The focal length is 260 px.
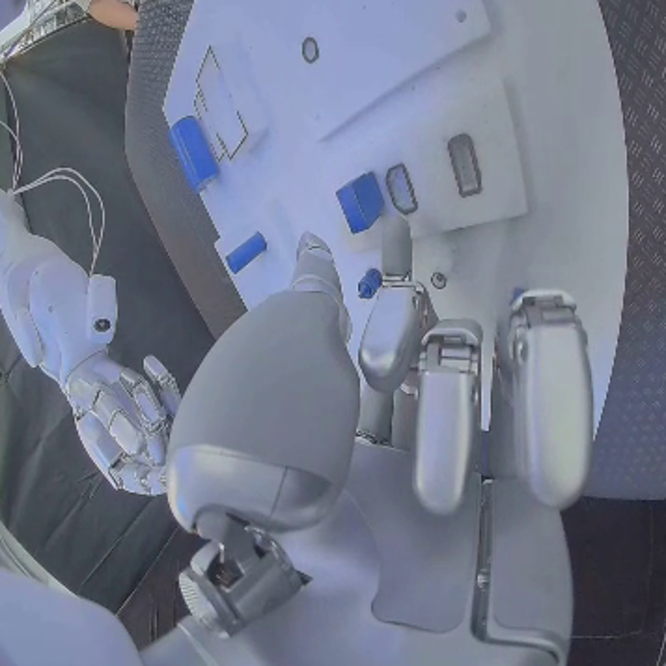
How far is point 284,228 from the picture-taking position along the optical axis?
0.205 meters

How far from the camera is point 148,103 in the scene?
0.830ft

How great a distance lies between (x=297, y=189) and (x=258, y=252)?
6.5 cm

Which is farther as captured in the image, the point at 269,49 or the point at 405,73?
the point at 269,49

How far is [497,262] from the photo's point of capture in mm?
118

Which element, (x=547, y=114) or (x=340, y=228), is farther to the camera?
(x=340, y=228)

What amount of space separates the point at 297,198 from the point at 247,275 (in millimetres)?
120

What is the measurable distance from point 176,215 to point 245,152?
0.916 feet

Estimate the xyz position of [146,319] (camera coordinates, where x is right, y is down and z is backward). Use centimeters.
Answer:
(-75.1, -2.3, -86.5)

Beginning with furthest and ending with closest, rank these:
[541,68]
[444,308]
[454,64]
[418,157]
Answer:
[444,308] > [418,157] > [454,64] > [541,68]

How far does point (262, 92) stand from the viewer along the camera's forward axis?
0.473 ft

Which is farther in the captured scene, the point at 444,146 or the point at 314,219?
the point at 314,219

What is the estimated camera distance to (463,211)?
0.110 metres

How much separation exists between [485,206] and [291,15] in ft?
0.457

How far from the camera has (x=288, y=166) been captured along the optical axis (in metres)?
0.171

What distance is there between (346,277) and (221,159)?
0.512ft

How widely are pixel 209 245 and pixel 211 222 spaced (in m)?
0.045

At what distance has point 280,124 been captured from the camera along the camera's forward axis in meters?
0.152

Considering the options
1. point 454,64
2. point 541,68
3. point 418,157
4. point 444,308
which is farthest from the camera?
point 444,308

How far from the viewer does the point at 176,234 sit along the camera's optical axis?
41.0 centimetres

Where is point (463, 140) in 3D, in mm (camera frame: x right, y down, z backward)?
(59, -68, -90)

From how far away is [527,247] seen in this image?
0.103m

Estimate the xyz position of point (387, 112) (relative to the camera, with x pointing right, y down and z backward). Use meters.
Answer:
(0.028, -0.092, -0.110)
